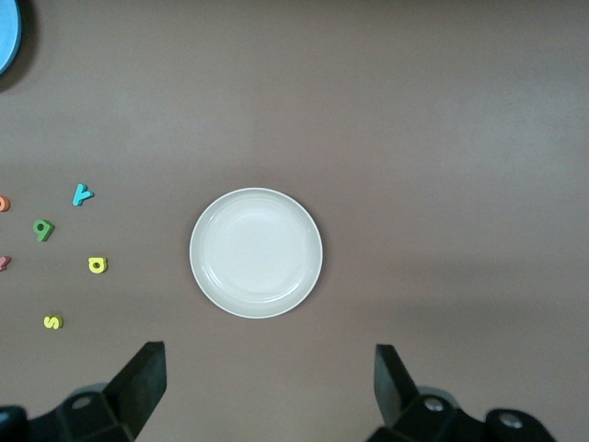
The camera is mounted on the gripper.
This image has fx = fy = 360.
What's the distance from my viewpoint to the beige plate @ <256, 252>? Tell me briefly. The beige plate @ <256, 252> sits about 552 mm away.
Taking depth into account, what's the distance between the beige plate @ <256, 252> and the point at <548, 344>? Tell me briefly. Around 484 mm, point to point.
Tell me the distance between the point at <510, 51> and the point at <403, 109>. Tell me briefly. Best guess: 172 mm.
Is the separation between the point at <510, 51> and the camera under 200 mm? Nope
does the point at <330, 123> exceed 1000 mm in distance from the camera Nope
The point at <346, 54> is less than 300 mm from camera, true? Nope
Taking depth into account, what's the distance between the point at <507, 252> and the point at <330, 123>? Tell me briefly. My estimate is 335 mm.
